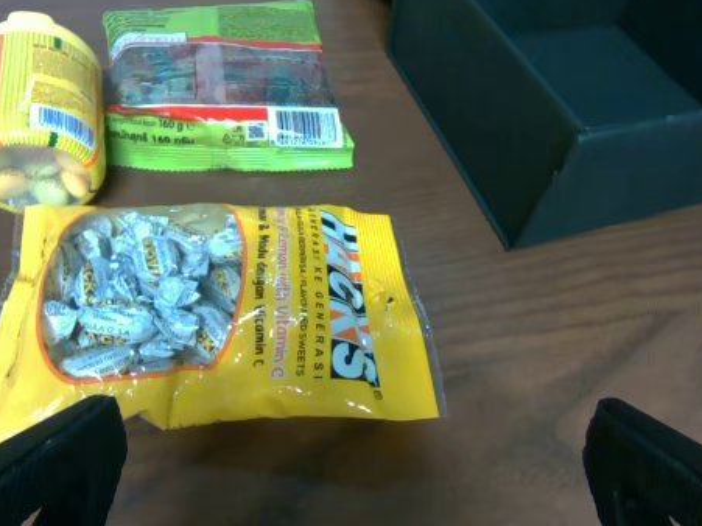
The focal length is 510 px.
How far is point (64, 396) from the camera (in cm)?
16.9
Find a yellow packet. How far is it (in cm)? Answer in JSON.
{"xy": [217, 313], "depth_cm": 19.7}
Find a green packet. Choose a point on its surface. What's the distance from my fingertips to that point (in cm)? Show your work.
Where the fingertips would meet: pixel (346, 426), depth ≈ 9.5 cm
Green packet: pixel (220, 105), depth ≈ 26.6 cm
Ahead = object depth − fingertip depth = 26.6 − 9.5 = 17.1 cm
Right of the fingertips ≈ -6.8 cm
Down from the fingertips ≈ -10.9 cm
Straight-line distance = √(ahead² + right² + down²) = √(17.1² + (-6.8)² + (-10.9)²) = 21.4 cm
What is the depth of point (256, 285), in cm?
20.0
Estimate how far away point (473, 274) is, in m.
0.252
